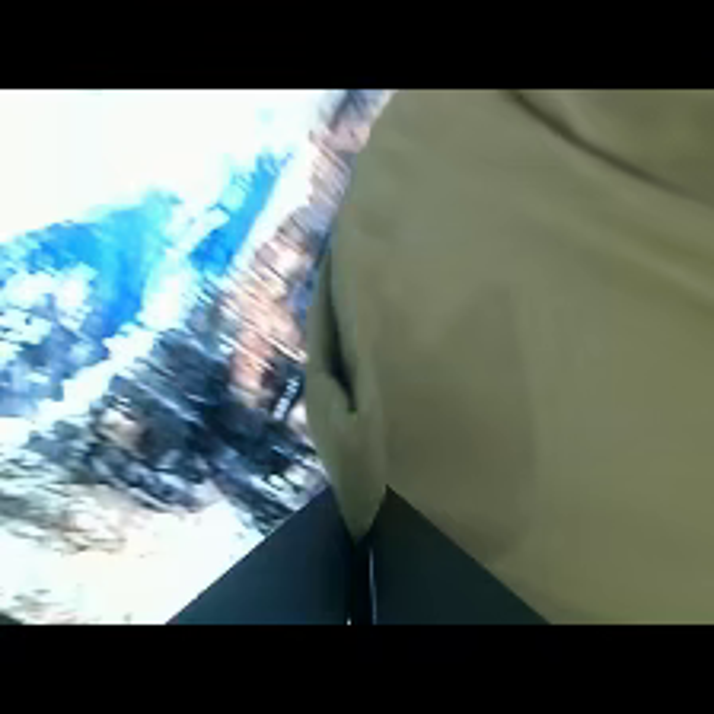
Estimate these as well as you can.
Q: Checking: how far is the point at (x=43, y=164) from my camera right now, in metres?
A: 0.256 metres
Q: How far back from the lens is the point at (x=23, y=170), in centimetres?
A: 25.5 centimetres
